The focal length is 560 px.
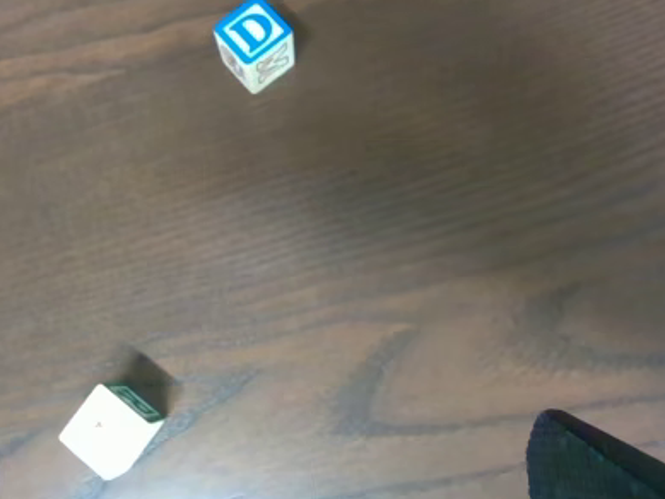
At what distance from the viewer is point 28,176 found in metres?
0.285

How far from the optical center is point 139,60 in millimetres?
301

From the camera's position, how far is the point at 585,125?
0.298 m

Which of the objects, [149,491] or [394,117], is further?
[394,117]

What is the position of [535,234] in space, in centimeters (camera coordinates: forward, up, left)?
(28.6, 0.7, -9.7)

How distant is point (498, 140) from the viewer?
0.296 metres

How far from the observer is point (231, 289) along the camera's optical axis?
0.904 ft

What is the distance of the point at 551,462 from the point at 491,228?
0.669 ft

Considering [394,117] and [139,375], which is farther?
[394,117]

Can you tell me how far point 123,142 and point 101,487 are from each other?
0.178 metres

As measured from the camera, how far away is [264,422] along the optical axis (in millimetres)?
263

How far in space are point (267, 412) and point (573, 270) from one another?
0.161 metres

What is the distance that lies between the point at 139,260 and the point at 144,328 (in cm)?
3.6

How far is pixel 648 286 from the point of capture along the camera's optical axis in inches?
11.10

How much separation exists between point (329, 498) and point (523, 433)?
0.308ft

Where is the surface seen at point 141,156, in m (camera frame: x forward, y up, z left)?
(0.289, 0.051, 0.104)

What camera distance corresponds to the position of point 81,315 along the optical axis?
0.270 metres

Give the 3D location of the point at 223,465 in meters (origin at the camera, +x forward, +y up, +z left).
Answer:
(0.258, -0.103, 0.052)

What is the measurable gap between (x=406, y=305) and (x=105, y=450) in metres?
0.154

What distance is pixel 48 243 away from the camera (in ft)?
0.911
